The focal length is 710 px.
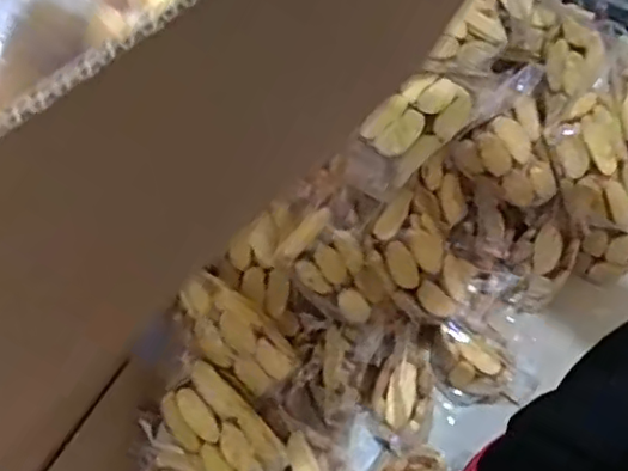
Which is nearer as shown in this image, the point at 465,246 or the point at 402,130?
the point at 402,130

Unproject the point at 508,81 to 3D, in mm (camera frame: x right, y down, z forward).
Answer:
(297, -235, 1083)

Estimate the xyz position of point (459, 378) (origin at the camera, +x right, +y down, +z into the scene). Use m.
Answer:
(0.238, 0.233, 1.197)

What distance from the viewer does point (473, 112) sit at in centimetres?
105.3

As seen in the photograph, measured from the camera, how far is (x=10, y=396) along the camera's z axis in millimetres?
1027

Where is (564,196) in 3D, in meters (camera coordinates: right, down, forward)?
(0.389, -0.062, 1.125)

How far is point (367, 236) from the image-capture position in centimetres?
101.2

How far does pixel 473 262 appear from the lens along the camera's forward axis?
1185 millimetres

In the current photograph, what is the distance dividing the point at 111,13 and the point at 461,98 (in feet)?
2.417

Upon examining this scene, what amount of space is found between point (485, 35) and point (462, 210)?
11.68 inches

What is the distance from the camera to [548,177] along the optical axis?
1121 mm

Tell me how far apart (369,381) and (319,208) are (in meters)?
0.296

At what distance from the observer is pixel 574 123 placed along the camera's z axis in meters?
1.088

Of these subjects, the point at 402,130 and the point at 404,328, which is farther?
the point at 404,328

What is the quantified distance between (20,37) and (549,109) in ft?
3.364

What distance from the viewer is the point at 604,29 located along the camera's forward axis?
51.68 inches

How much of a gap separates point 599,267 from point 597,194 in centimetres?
24.6

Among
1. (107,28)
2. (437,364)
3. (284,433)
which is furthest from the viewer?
(437,364)

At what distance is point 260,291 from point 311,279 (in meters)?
0.099

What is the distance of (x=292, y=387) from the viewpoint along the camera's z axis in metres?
1.088

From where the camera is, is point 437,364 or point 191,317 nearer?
point 191,317

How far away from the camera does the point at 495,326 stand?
116.8 centimetres

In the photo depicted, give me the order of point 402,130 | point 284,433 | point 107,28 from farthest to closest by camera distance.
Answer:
point 284,433 → point 402,130 → point 107,28
